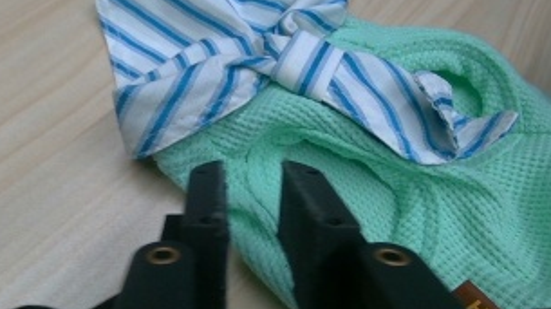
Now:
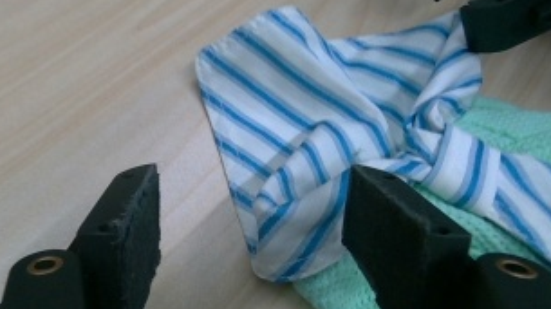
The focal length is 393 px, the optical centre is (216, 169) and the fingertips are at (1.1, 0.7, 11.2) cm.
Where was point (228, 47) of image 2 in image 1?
out of view
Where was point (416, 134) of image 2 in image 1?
[271, 39]
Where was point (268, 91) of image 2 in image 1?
[156, 18]
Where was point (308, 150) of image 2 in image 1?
[178, 58]
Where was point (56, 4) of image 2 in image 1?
out of view
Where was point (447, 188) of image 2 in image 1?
[288, 78]
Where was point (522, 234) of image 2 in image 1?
[349, 110]
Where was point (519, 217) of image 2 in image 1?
[348, 98]
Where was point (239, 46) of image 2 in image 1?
out of view
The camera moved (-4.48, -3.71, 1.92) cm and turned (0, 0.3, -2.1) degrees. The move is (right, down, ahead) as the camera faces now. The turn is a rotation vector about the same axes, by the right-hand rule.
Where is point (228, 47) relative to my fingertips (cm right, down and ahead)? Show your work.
In image 1: out of view, so can't triangulate
Estimated depth: about 15.5 cm
Right of the camera = (x - centre x) * depth / focal length = (228 - 216) * 15.5 / 393 = 0.5 cm
Down from the camera = (y - centre y) * depth / focal length = (47 - 169) * 15.5 / 393 = -4.8 cm
Offset = (right, down, depth) - fingertips = (0.5, -4.8, 15.5) - (1.1, 0.7, 11.2) = (-0.6, -5.5, 4.3) cm
If I closed now, would that point be between the fingertips? no
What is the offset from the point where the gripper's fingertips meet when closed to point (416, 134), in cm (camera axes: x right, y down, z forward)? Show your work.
In image 1: (271, 39)
Lens distortion: small
Corrected for the turn = (271, 39) rotated by (0, -0.3, 2.1) degrees = (274, 41)
Shift in x = 274 - 416 = -142 px
Pixels from centre = 274 - 216 = 58 px
Depth = (focal length * move right - pixels from centre * move ahead) / shift = (393 * (-4.48) - 58 * 1.92) / (-142) = (-1760.64 - 111.36) / (-142) = -1872 / (-142) = 13.2 cm
Right of the camera = (x - centre x) * depth / focal length = (416 - 216) * 13.2 / 393 = 6.7 cm
Down from the camera = (y - centre y) * depth / focal length = (134 - 169) * 13.2 / 393 = -1.2 cm
Offset = (right, down, depth) - fingertips = (6.7, -1.2, 13.2) - (1.1, 0.7, 11.2) = (5.6, -1.9, 2.0) cm
If I closed now, would that point be between the fingertips? no
